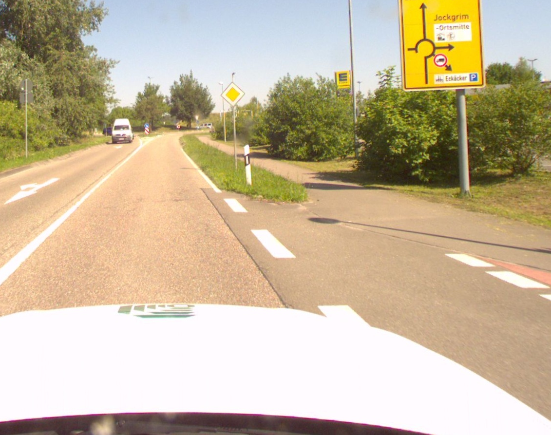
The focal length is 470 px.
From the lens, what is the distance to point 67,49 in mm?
36668

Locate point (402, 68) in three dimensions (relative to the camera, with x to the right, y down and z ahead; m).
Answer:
(2.61, -3.17, 10.79)

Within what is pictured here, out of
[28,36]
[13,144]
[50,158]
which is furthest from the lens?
[28,36]

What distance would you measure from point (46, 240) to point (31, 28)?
33616 millimetres

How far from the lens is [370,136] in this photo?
46.8 feet

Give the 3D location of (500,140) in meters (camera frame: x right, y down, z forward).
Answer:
(5.10, -1.92, 12.89)

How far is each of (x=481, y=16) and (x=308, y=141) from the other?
12017 mm

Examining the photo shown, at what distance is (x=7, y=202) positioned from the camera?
8.75 m

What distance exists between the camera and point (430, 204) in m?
9.80

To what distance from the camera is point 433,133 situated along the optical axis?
516 inches

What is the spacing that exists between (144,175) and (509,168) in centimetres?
980

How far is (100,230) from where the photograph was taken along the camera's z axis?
22.0 ft

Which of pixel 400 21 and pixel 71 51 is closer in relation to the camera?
pixel 400 21

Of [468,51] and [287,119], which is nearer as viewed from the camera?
[468,51]

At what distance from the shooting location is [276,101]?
77.3 ft

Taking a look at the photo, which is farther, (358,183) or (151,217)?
(358,183)

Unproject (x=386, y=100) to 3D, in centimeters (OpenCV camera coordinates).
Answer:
(280, -309, 1336)

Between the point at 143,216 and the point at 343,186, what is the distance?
626 cm

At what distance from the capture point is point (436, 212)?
8.99 m

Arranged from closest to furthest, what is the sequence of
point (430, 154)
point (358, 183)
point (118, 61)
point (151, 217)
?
1. point (151, 217)
2. point (358, 183)
3. point (430, 154)
4. point (118, 61)

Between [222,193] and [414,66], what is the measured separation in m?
4.94

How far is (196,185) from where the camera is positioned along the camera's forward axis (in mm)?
11799

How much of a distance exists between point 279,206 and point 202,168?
730cm
